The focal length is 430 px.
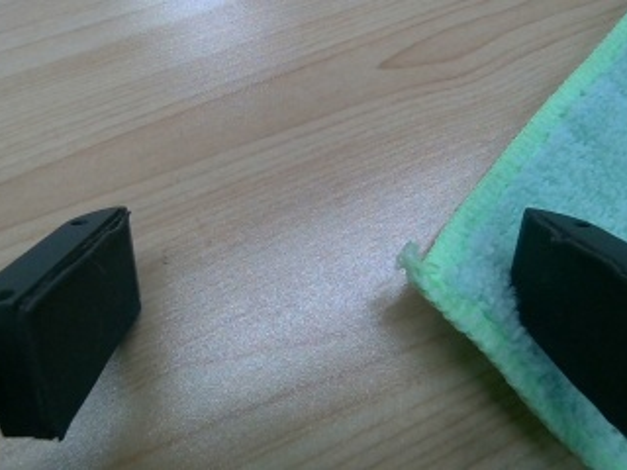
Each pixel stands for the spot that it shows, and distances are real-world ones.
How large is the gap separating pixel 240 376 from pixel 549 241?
0.067m

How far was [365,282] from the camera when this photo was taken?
0.101 metres

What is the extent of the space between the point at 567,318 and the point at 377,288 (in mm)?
38

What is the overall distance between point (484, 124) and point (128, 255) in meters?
0.101

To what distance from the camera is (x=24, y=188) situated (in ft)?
0.346

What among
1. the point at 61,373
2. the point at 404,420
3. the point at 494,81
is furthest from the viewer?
the point at 494,81

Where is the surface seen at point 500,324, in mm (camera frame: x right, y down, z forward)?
(38, 18, 89)

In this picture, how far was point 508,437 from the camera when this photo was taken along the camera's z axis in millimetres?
89

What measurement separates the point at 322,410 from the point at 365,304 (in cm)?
2.5

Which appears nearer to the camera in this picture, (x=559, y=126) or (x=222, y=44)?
(x=559, y=126)

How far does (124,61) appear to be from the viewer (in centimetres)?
12.5

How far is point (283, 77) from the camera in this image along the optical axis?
126 millimetres

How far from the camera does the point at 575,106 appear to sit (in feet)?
0.366

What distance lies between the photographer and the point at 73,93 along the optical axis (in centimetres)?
11.9

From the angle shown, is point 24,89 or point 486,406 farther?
point 24,89

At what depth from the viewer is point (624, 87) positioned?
0.380ft

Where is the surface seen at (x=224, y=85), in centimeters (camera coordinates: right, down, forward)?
(-2.6, -4.4, 12.4)
